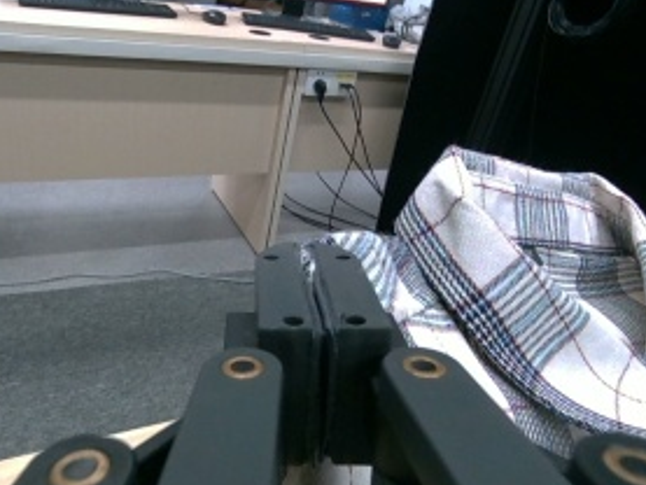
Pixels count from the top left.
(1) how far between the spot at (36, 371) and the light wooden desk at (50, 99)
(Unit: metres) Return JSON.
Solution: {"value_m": 0.69}
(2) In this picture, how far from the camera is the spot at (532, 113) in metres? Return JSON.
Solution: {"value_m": 1.40}
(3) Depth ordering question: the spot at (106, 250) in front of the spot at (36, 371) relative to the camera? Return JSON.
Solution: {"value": false}
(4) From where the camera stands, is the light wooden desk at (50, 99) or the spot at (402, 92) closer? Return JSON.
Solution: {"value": "light wooden desk at (50, 99)"}
